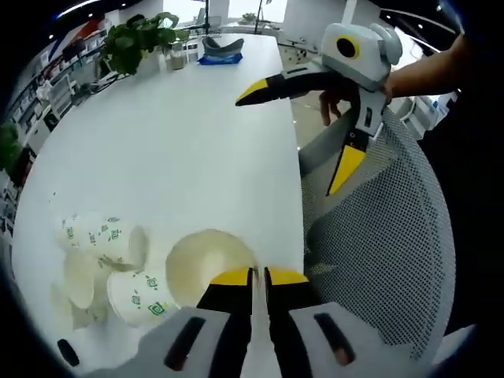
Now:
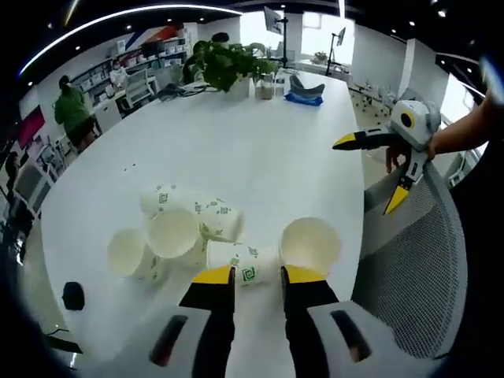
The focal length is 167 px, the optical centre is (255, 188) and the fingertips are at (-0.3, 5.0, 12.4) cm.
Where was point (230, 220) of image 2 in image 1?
[125, 244]
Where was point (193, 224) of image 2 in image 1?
[87, 262]
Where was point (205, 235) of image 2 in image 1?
[113, 265]
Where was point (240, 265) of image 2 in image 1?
[142, 302]
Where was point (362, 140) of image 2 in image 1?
[279, 86]
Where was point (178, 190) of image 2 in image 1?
[79, 219]
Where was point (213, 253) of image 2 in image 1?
[115, 293]
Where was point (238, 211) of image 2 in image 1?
[132, 228]
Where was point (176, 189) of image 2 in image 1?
[76, 219]
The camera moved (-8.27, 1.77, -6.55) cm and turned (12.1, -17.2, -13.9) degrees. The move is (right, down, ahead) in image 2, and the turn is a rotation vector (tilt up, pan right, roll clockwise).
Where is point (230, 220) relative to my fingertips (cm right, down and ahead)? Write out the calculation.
Match in image 1: (125, 244)
Lens distortion: too large to triangulate
Depth: about 23.0 cm
Right of the camera: about -3.6 cm
Down from the camera: about 4.5 cm
Offset = (right, down, depth) - fingertips = (-3.6, 4.5, 23.0) - (-0.3, 5.0, 12.4) = (-3.3, -0.5, 10.6) cm
Would closing now pinch that exact spot? no
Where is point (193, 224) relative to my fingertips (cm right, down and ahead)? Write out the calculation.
Match in image 1: (87, 262)
Lens distortion: too large to triangulate
Depth: about 18.9 cm
Right of the camera: about -7.6 cm
Down from the camera: about 4.3 cm
Offset = (right, down, depth) - fingertips = (-7.6, 4.3, 18.9) - (-0.3, 5.0, 12.4) = (-7.3, -0.7, 6.5) cm
Would closing now pinch that exact spot? no
